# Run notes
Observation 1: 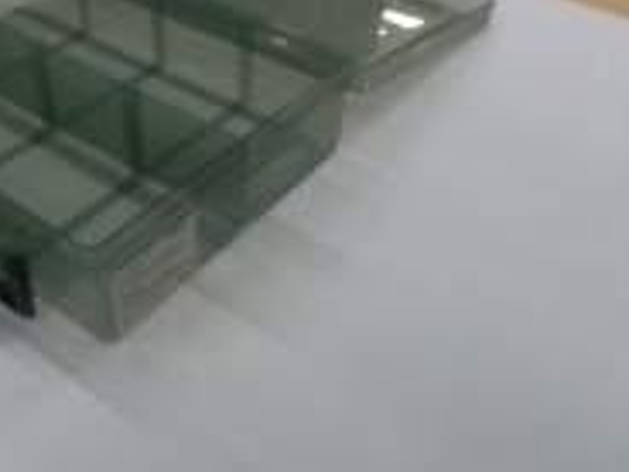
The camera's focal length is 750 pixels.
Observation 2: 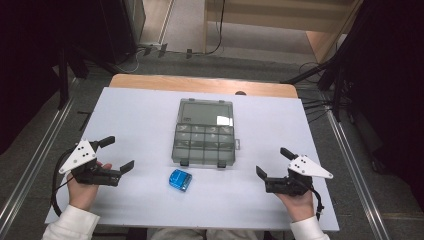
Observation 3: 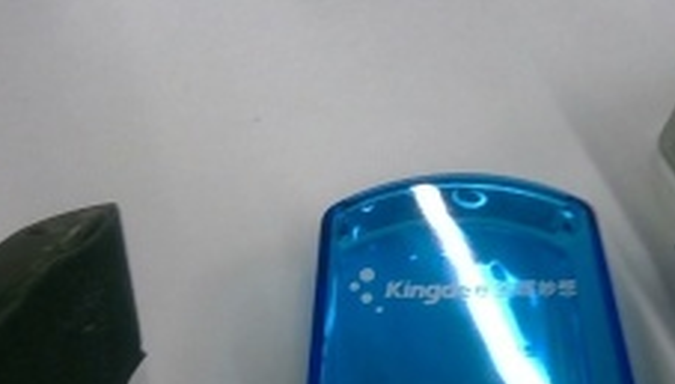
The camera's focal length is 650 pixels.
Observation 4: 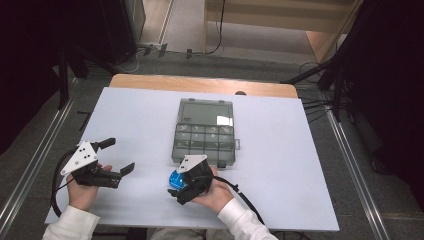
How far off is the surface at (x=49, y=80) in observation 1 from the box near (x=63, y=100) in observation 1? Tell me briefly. Just about 9 mm.
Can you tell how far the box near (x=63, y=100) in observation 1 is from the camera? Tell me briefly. Looks like 276 mm.
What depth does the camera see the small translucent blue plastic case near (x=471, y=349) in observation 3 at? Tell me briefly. 95 mm from the camera.
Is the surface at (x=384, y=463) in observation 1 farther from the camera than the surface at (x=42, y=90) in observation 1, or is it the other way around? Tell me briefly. That would be the surface at (x=42, y=90) in observation 1.
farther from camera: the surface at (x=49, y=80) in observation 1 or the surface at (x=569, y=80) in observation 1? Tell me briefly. the surface at (x=569, y=80) in observation 1
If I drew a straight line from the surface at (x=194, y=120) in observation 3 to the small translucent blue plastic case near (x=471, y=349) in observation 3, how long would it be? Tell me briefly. I get 83 mm.
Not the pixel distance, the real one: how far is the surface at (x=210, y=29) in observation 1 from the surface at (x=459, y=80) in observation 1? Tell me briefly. Around 116 mm, point to point.
